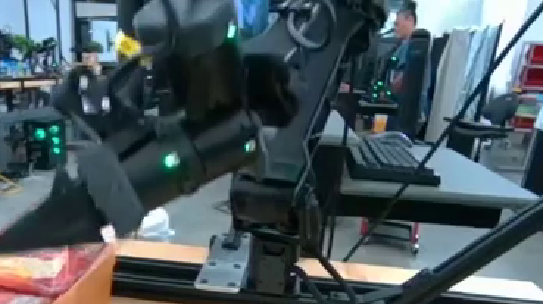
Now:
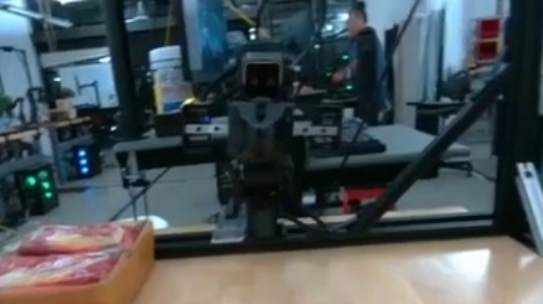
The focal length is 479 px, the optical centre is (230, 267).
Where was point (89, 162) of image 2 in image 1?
hidden
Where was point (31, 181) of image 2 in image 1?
[41, 133]
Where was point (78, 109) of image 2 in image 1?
[103, 66]
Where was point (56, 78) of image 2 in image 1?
[89, 30]
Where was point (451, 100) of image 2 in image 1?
[491, 123]
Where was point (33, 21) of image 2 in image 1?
out of view
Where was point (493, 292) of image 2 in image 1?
out of view
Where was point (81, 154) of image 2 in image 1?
hidden
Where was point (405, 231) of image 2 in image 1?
out of view
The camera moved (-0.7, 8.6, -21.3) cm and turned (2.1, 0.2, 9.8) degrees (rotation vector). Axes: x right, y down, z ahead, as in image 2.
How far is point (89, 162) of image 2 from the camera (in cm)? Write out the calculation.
In image 1: hidden, so can't triangulate
Estimated depth ≈ 536.7 cm
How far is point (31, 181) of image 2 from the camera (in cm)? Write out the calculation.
In image 1: (41, 133)
Lens distortion: small
Without the rotation = (41, 133) rotated by (-2.1, -0.2, -9.8) degrees = (22, 185)
Disparity in x = 22 - 31 = -9 px, too small to triangulate
Estimated depth ≈ 473.9 cm
